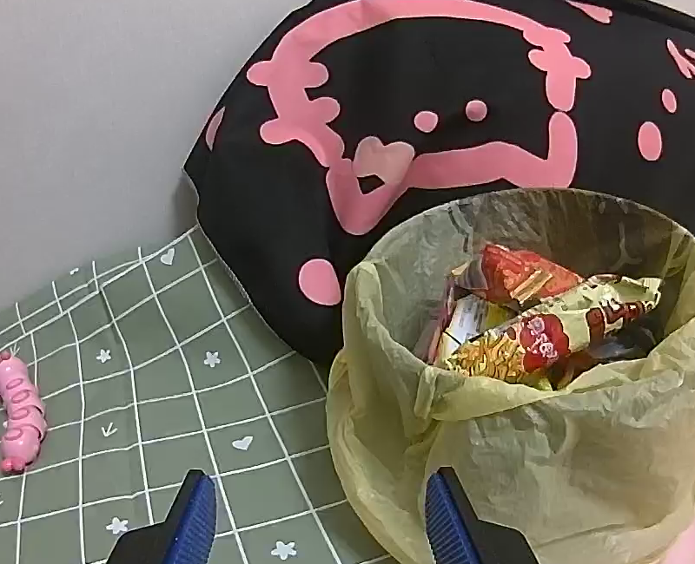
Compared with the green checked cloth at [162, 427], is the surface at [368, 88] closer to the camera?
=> No.
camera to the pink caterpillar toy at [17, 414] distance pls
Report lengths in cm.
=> 34.5 centimeters.
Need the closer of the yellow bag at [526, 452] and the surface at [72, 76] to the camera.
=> The yellow bag at [526, 452].
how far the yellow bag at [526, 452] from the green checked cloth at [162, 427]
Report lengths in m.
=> 0.264 meters.
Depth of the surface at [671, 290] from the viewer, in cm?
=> 29.2 centimeters.
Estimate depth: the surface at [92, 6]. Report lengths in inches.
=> 16.0 inches.
